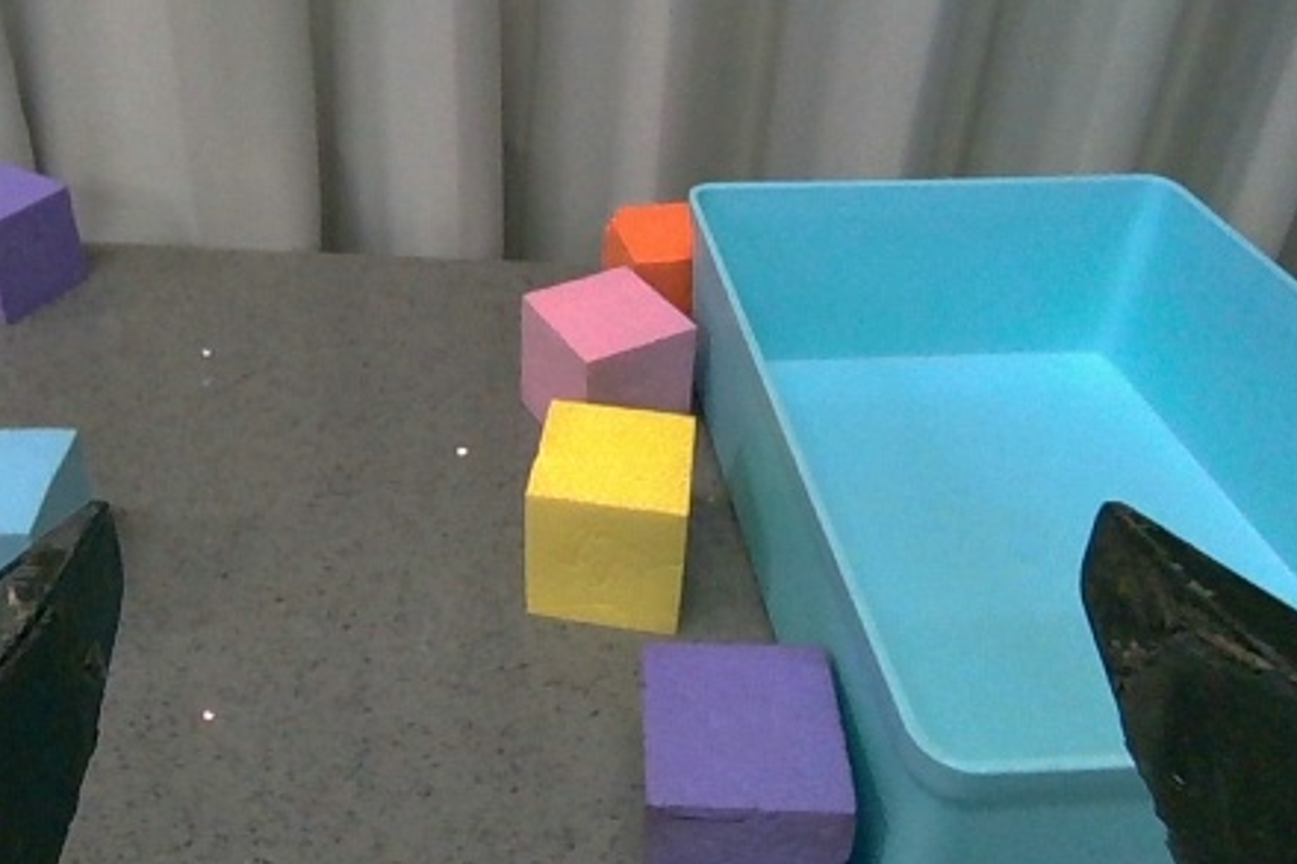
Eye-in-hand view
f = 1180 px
> Scanning this photo from top to bottom, which do you reach first, the yellow cube at (608, 490) or the purple cube at (747, 750)?
The yellow cube
> If the image were rotated by four quarter turns, would the teal bin at (947, 367) sit on the left or right?
Right
